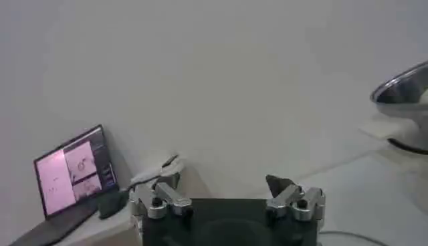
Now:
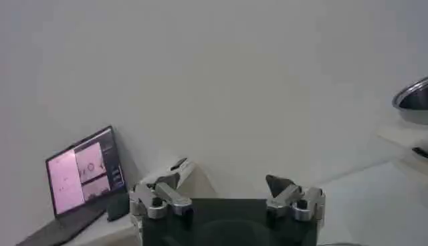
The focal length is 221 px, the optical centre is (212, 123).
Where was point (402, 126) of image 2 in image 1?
[379, 120]
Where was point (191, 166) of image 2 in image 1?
[182, 164]
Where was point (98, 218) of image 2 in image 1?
[90, 217]
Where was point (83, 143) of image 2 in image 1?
[72, 143]
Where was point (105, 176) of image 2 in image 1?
[96, 176]
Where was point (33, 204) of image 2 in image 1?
[21, 206]
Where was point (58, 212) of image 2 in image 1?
[48, 213]
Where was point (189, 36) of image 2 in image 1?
[178, 34]
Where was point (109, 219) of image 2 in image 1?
[101, 218]
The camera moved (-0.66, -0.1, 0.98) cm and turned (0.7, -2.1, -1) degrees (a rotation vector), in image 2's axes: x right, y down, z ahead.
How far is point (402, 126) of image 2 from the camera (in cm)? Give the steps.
In image 1: (379, 120)
Lens distortion: small
Corrected for the turn = (379, 120) rotated by (-0.7, 2.1, 1) degrees = (392, 126)
Parallax in x = 392 - 402 = -10 px
Pixels from centre = 392 - 212 = 180 px
Depth = (focal length * move right - pixels from centre * move ahead) / parallax = (221 * (-0.66) - 180 * 0.98) / (-10) = (-145.86 - 176.4) / (-10) = -322.26 / (-10) = 32.2 cm
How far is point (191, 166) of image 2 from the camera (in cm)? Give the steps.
In image 1: (182, 164)
Lens distortion: small
Corrected for the turn = (182, 164) rotated by (-0.7, 2.1, 1) degrees = (189, 166)
Parallax in x = 189 - 191 = -2 px, too small to triangulate
Estimated depth ~ 72.9 cm
